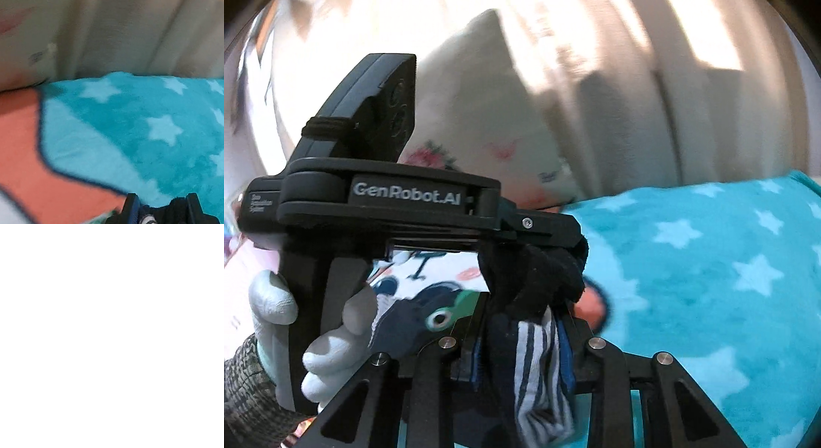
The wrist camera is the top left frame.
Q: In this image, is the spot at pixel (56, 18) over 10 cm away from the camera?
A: yes
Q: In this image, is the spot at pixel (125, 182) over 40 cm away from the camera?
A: no
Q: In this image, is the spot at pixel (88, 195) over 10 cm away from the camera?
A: yes
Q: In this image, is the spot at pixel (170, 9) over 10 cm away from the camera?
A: yes
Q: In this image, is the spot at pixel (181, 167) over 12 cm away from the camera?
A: yes
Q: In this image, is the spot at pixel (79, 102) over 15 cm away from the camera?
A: yes
